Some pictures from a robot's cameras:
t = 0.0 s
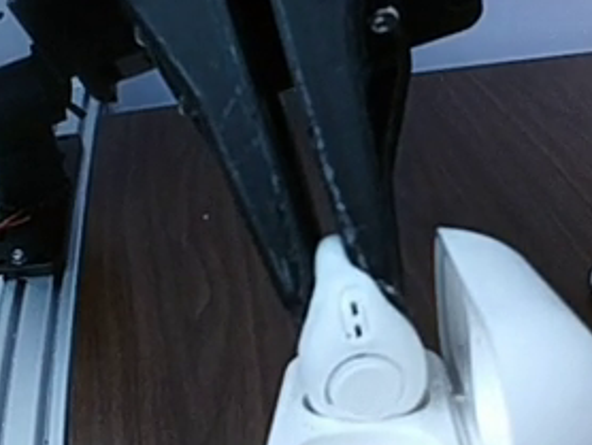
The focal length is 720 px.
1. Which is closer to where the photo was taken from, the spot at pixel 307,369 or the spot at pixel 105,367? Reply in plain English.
Going with the spot at pixel 307,369.
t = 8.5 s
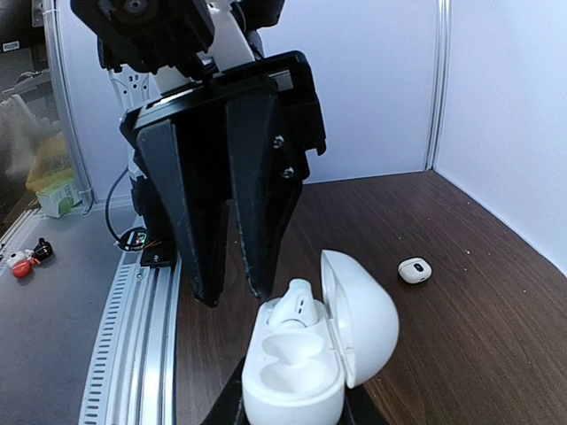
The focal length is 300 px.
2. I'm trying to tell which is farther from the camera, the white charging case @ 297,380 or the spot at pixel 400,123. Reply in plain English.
The spot at pixel 400,123 sits farther back.
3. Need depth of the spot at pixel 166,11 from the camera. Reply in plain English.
Depth: 3.0 inches.
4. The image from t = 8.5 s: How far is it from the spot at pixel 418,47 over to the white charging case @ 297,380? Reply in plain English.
Straight line: 34.8 inches.
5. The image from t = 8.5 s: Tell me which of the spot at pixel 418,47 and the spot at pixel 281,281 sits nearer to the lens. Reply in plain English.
The spot at pixel 281,281 is closest.
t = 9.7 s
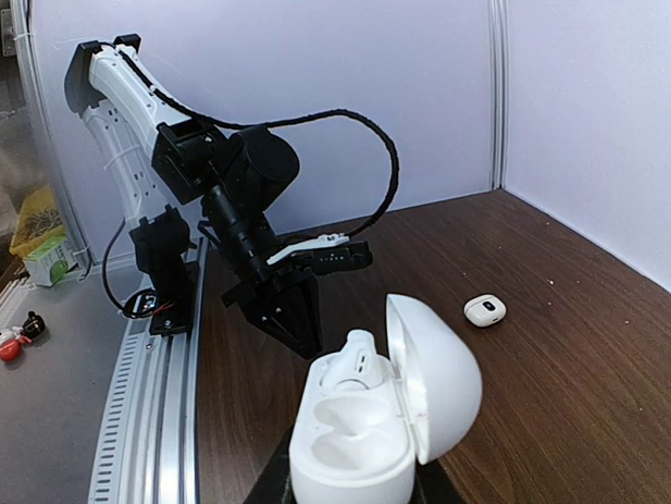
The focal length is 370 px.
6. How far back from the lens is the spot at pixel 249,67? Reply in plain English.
Looks like 24.7 inches.
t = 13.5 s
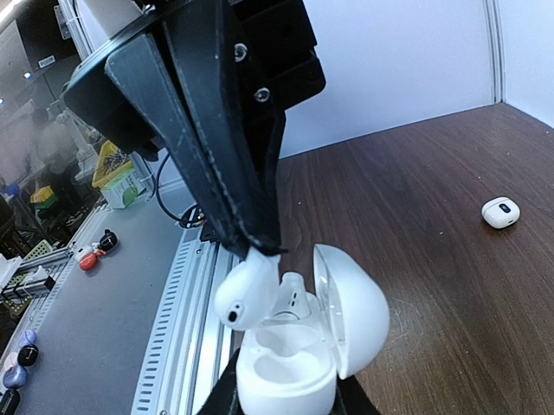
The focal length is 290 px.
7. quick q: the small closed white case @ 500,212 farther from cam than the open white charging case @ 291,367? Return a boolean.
true
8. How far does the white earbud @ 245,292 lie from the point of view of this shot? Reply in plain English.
Maybe 2.4 inches.
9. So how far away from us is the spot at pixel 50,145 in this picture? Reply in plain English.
About 103.6 inches from the camera.
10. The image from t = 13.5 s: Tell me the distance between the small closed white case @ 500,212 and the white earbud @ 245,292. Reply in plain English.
Roughly 15.3 inches.
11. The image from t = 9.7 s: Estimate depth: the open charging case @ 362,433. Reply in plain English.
The depth is 2.7 inches.
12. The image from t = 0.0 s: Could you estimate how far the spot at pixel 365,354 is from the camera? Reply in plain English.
The depth is 3.5 inches.
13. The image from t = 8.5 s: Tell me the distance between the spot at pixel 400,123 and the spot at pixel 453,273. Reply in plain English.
Roughly 19.6 inches in a straight line.
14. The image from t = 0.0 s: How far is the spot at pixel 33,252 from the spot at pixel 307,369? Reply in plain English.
Just about 19.4 inches.
